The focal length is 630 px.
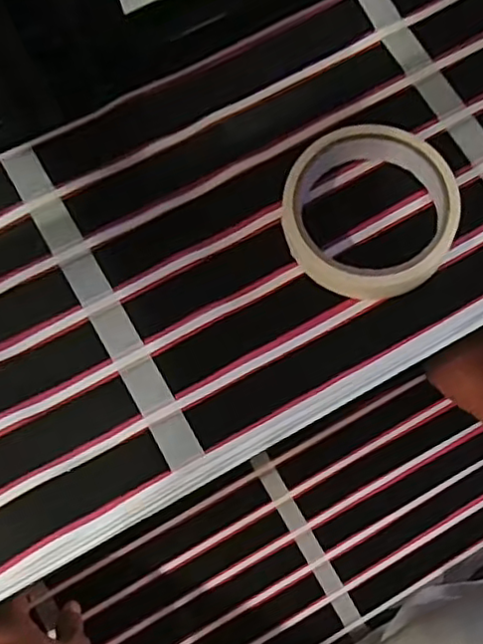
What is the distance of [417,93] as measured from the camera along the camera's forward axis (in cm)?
38.4

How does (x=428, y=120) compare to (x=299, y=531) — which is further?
(x=299, y=531)

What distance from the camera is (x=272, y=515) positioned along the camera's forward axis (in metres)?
0.601

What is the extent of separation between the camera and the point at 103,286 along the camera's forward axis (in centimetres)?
36.1

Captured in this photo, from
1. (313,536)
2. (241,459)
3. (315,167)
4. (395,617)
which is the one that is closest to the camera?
(241,459)

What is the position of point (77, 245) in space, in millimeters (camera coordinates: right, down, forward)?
(-87, -39, 370)

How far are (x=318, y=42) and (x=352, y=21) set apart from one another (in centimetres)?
2.5

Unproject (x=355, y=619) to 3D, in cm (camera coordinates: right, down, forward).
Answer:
(10.9, 28.5, 56.4)

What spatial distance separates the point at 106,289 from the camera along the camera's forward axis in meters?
0.360

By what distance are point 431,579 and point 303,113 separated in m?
0.442

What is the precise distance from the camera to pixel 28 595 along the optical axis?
59.0cm

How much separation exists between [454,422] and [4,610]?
41.5cm

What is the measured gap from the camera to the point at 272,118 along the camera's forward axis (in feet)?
1.307

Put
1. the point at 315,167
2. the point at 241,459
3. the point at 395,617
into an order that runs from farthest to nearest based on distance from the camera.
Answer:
the point at 395,617, the point at 315,167, the point at 241,459

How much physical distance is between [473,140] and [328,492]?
1.168ft

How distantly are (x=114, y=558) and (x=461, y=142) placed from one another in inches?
18.68

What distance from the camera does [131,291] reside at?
1.177ft

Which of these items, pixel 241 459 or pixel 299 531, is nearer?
pixel 241 459

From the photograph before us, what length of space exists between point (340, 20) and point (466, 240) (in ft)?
0.506

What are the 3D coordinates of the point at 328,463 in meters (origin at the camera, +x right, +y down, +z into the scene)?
(0.086, 0.139, 0.602)

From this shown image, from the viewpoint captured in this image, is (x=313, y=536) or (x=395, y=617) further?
(x=313, y=536)

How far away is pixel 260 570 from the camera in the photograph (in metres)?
0.587

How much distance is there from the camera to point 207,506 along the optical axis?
2.030ft
